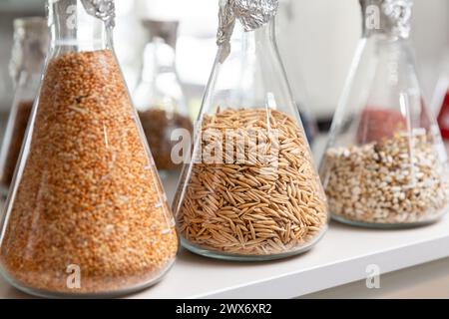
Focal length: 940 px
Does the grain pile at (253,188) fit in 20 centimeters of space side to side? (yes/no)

Yes.

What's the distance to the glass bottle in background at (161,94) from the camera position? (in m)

0.880 meters.

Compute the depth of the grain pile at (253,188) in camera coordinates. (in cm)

62.9 centimeters.

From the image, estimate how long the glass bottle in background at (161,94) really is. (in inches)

5.7 inches.

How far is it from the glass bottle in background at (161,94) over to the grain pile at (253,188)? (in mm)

276 millimeters.

